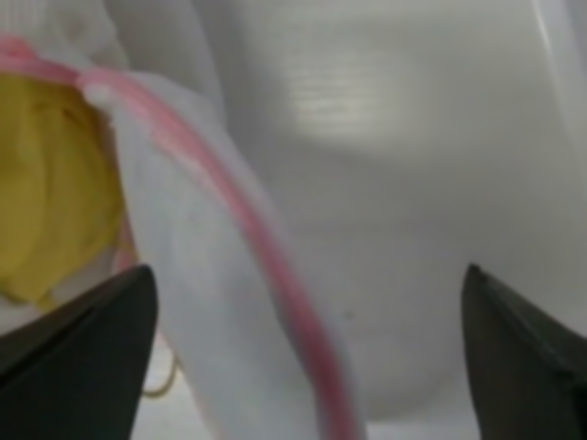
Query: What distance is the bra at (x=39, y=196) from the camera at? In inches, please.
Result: 10.5 inches.
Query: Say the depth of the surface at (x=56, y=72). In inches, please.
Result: 8.7 inches.
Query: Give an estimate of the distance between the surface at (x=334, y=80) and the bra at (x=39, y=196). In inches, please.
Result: 5.0 inches.
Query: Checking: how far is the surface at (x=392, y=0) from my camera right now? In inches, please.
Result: 11.1 inches.
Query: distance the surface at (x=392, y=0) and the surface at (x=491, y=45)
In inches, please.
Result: 1.8 inches.
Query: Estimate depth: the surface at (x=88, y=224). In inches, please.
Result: 10.5 inches.
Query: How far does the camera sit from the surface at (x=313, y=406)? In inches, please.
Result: 6.9 inches.
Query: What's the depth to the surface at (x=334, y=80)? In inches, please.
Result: 11.5 inches.
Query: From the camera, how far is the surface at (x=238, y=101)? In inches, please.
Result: 12.1 inches.
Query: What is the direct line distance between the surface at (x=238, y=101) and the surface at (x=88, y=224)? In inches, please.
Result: 3.4 inches.
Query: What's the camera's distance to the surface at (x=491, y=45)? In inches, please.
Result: 10.5 inches.
